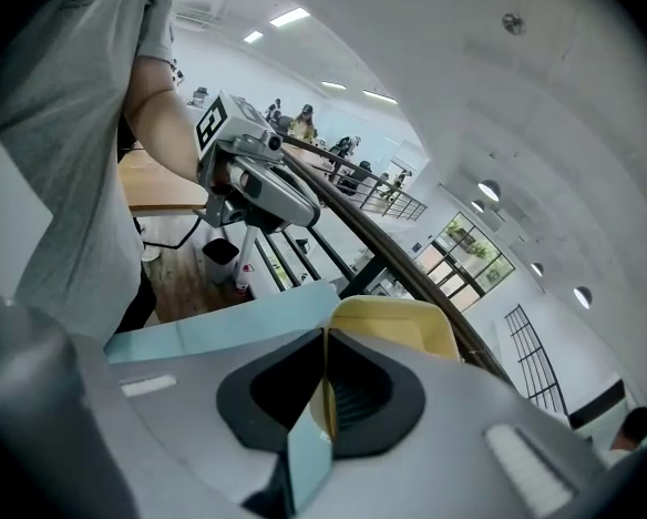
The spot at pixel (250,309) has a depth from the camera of 445 mm.
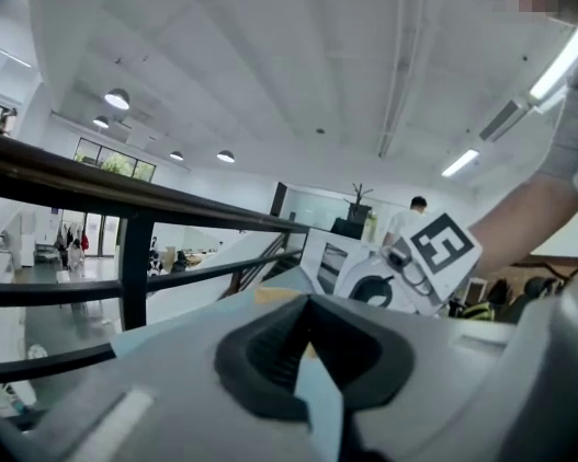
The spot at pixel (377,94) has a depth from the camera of 2181 mm.
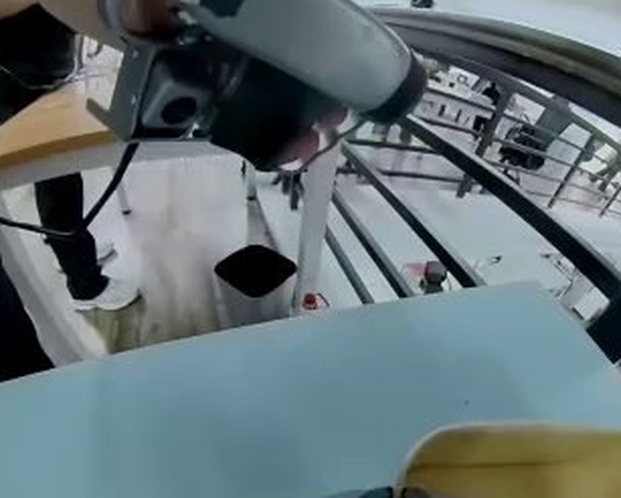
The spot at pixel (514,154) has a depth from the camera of 2516 mm.
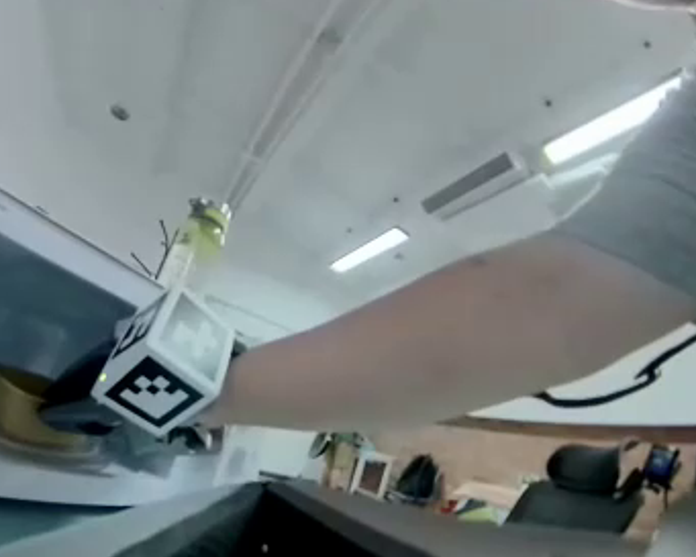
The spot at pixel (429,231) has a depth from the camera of 4025 mm.
